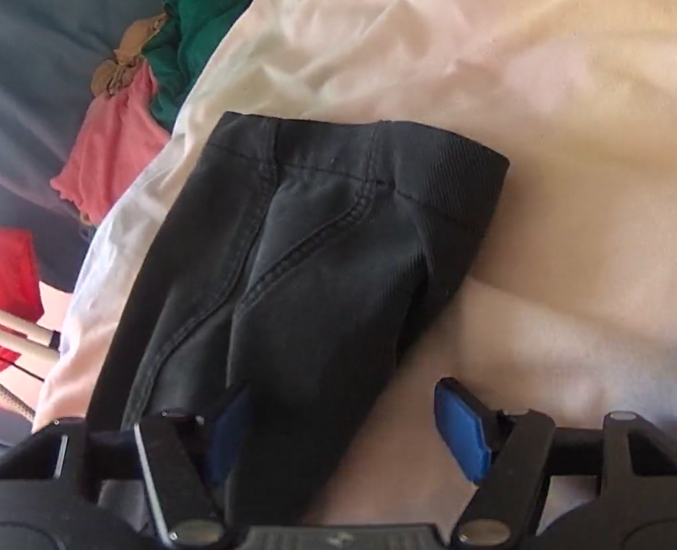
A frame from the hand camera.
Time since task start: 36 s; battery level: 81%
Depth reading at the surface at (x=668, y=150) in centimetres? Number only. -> 12.9
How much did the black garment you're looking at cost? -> I can't tell from a photo.
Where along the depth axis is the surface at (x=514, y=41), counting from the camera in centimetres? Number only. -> 19.4
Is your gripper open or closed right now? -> My gripper is open, with a wide gap between its two blue-padded jaws.
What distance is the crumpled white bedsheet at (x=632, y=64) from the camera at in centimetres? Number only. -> 14.8
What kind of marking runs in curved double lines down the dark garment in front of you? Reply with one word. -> Stitching
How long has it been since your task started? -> It has been 36 seconds since my task started.
